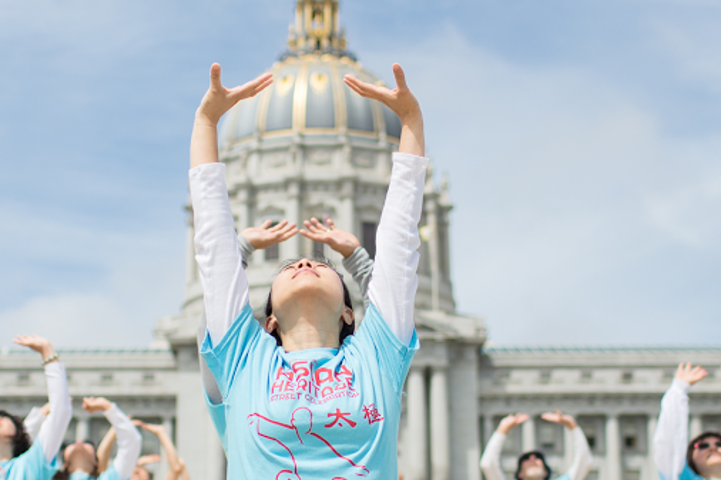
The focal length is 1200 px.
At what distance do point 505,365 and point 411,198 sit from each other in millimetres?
68417

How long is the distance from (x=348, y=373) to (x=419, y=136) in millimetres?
1002

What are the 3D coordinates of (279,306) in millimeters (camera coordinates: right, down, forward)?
(-295, 246, 4396)

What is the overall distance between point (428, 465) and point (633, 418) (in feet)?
43.5

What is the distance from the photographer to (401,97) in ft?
14.7

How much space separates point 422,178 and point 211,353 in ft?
3.31

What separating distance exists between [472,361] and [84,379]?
74.0 feet

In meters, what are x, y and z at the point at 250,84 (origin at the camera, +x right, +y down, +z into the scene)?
(-0.41, -0.58, 4.50)

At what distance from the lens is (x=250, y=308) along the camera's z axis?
4.37 meters

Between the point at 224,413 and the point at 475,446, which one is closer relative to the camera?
the point at 224,413

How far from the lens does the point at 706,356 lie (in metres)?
73.4

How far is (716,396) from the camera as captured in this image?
71.2 meters

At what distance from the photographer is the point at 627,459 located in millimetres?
70267

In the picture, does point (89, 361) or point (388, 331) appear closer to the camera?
point (388, 331)

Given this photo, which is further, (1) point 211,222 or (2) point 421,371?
(2) point 421,371

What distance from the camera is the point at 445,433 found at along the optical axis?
67346mm

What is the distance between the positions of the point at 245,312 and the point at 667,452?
4.48 m

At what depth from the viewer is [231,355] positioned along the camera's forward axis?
4266 mm

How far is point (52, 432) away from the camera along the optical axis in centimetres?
741

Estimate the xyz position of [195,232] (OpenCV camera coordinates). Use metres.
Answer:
(-0.57, -0.02, 4.15)

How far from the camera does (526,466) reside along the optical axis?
12.1 metres
